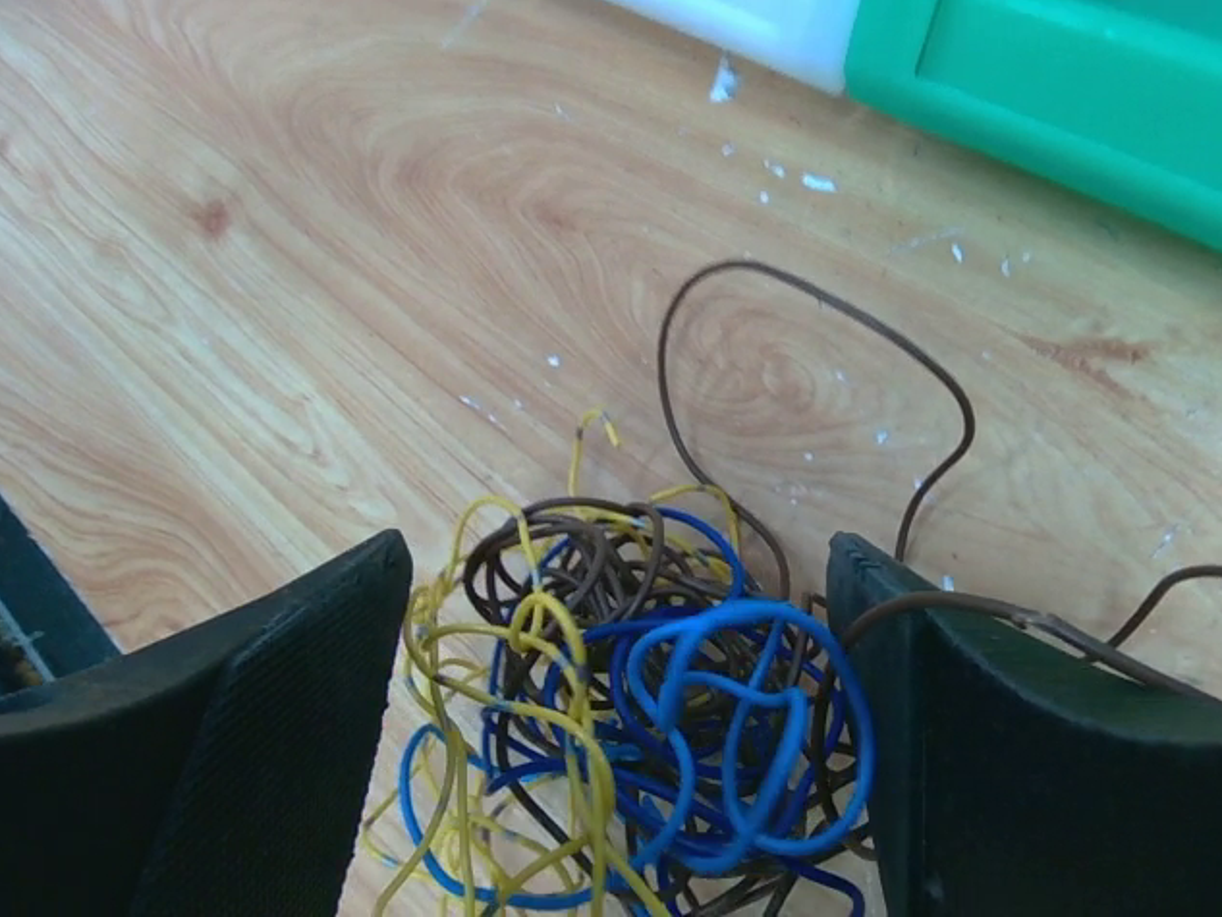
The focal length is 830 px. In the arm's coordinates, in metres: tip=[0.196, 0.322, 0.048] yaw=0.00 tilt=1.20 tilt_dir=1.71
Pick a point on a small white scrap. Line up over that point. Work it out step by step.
Small white scrap: at (724, 85)
Where the gripper would land: (638, 566)
Error right in the picture ≈ 0.014 m
Error up in the picture ≈ 0.131 m
Picture right, in the arm's axes = (cos(yaw), sin(yaw)) = (cos(0.00), sin(0.00)) = (1.000, 0.000)
Picture up, in the arm's axes = (-sin(yaw), cos(yaw)) = (0.000, 1.000)
Move = error right × picture right + error up × picture up = 0.014 × (1.000, 0.000) + 0.131 × (0.000, 1.000) = (0.014, 0.131) m
Goal = tip + move = (0.196, 0.322) + (0.014, 0.131) = (0.210, 0.453) m
Length of the move = √(0.014² + 0.131²) = 0.132 m
Lined up already (within 0.02 m)? 0.132 ≥ 0.02, so no
